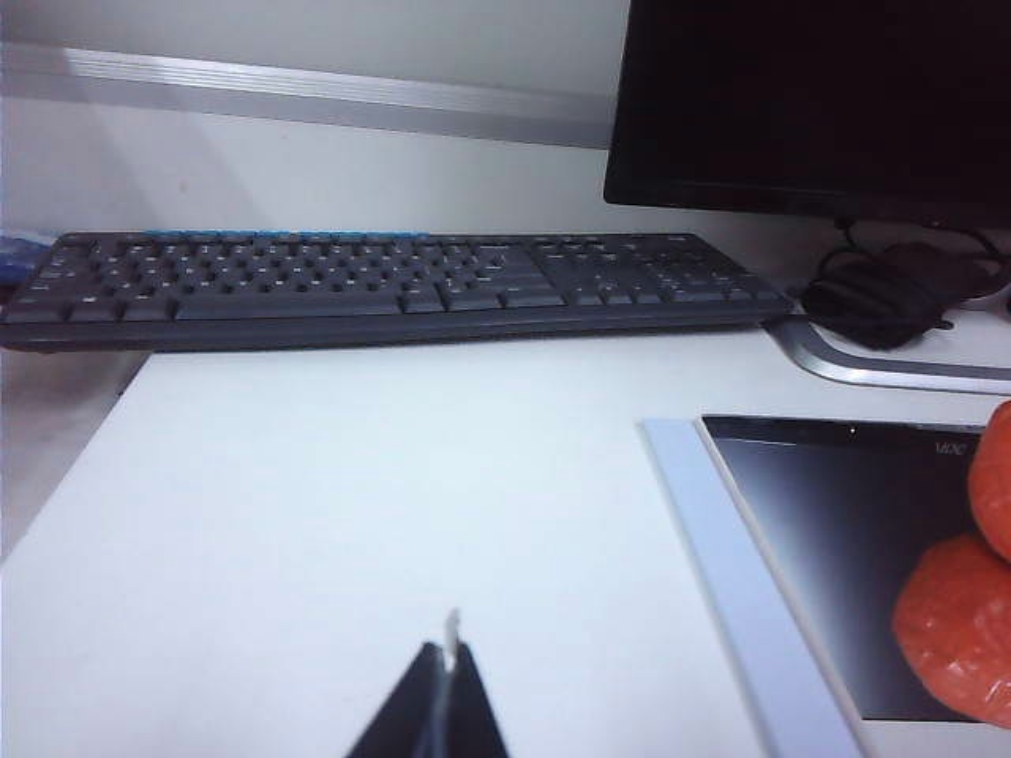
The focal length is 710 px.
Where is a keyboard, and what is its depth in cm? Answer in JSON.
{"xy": [120, 291], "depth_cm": 38.0}
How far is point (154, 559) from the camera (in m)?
0.246
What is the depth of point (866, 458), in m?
0.341
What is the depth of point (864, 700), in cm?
22.2
